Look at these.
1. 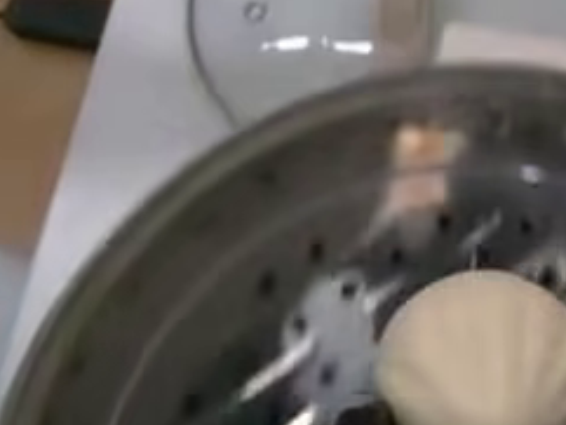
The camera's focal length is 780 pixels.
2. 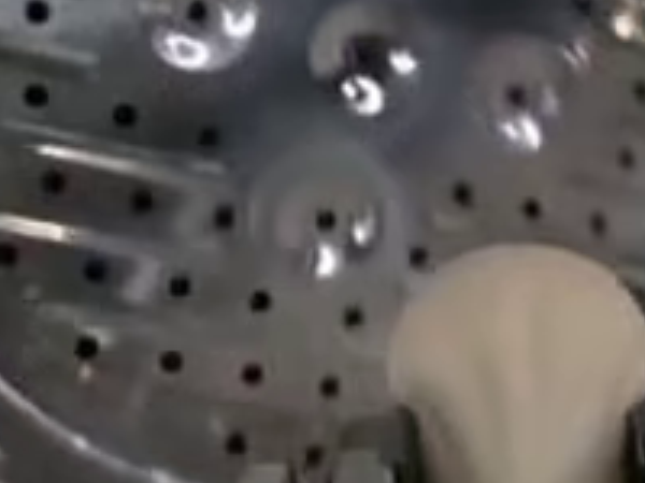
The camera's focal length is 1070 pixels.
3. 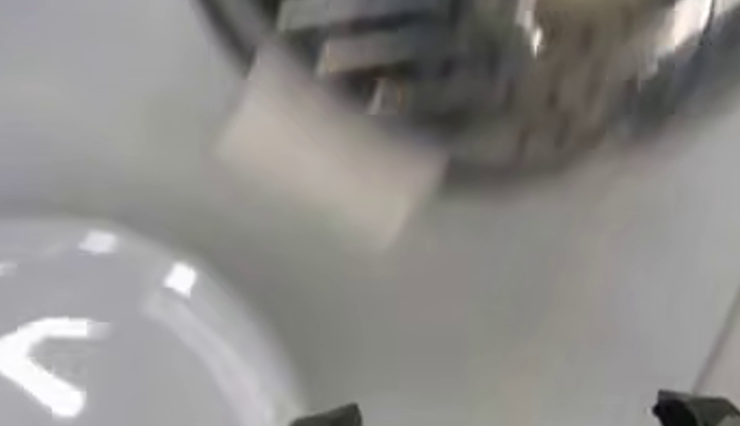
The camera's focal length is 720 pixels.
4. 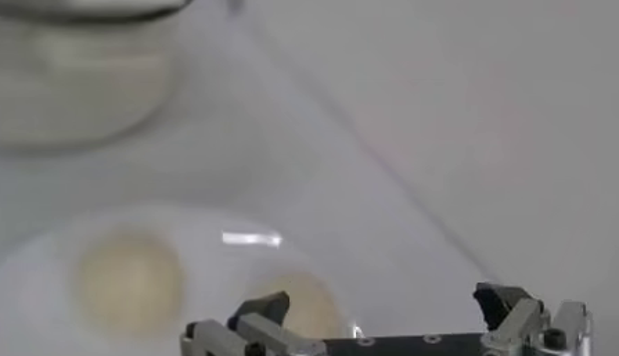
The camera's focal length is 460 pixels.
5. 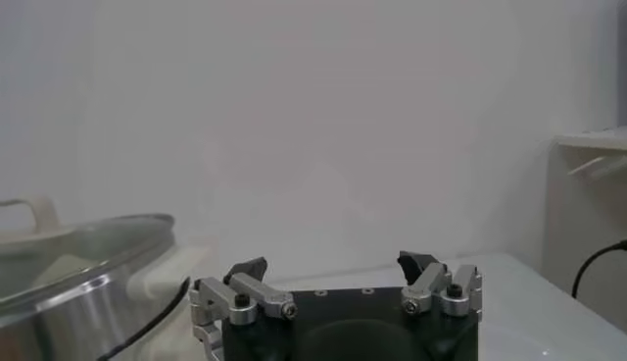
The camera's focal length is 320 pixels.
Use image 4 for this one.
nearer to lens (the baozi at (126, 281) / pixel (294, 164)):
baozi at (126, 281)
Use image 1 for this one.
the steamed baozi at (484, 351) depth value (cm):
22
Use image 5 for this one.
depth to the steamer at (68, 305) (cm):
25
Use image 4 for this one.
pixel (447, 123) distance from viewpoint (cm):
58
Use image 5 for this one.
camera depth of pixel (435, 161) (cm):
65
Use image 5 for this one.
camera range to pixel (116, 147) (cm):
64
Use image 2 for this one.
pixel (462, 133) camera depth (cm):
33
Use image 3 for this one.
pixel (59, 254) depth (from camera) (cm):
45
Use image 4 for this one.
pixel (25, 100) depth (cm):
42
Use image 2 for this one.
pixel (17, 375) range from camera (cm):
31
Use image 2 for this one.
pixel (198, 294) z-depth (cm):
33
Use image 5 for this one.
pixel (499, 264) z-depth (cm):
63
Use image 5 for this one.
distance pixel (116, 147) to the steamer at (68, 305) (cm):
47
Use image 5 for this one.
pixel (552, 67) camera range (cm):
62
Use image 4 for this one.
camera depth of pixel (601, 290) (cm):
50
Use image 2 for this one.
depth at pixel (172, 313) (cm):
33
